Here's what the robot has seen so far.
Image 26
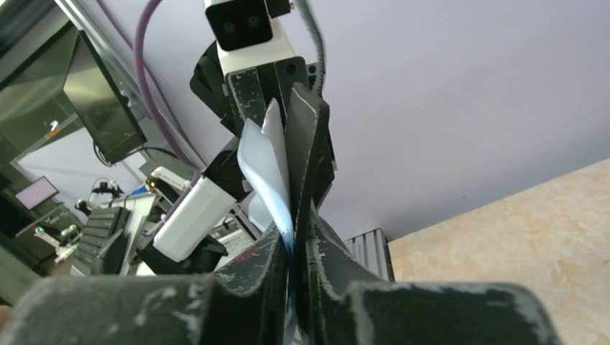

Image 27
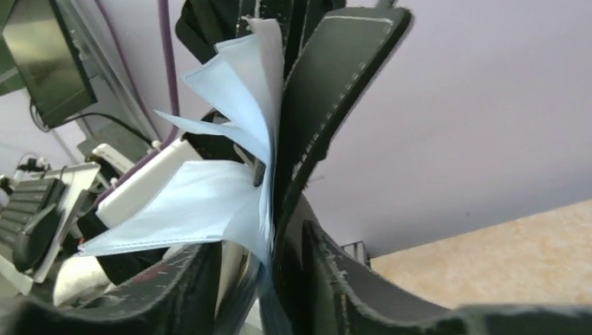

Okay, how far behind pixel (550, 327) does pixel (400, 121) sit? Approx. 64.4 centimetres
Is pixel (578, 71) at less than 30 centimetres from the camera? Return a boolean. False
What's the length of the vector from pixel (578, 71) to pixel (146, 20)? Approx. 71.0 centimetres
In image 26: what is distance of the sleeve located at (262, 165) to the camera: Approx. 13.3 centimetres
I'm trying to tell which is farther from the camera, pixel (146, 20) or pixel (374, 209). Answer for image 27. Pixel (374, 209)
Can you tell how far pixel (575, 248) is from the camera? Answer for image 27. Approx. 57.4 centimetres
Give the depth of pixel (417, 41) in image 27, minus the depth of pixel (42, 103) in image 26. -291.6 centimetres
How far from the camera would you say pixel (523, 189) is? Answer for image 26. Approx. 69.4 centimetres
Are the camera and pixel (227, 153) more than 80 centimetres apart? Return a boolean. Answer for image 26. False
